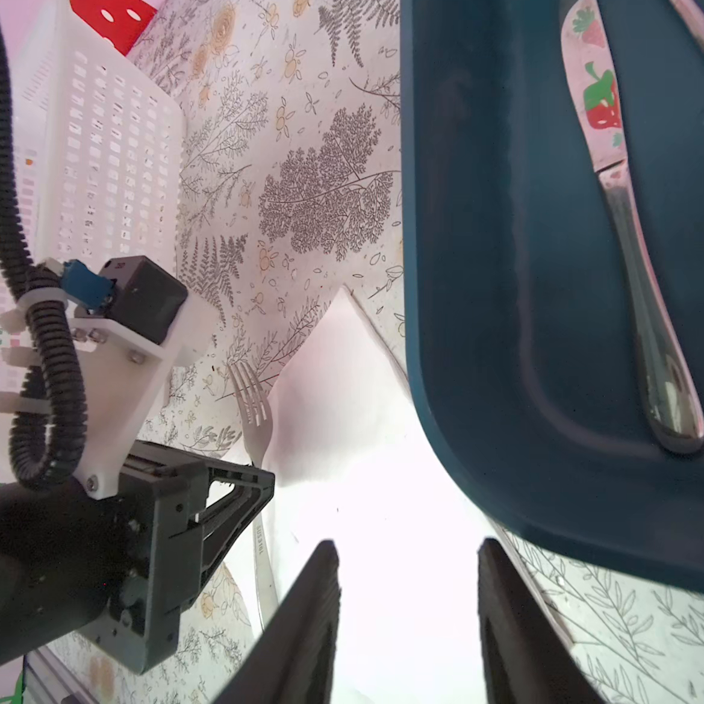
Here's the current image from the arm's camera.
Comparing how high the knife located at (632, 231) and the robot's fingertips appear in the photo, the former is higher.
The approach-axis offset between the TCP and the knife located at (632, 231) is 8.4 cm.
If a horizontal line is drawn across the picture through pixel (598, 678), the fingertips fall above it.
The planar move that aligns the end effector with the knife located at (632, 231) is 8.3 cm to the right and 5.2 cm up.
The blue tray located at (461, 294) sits 8.3 cm from the gripper's fingertips.
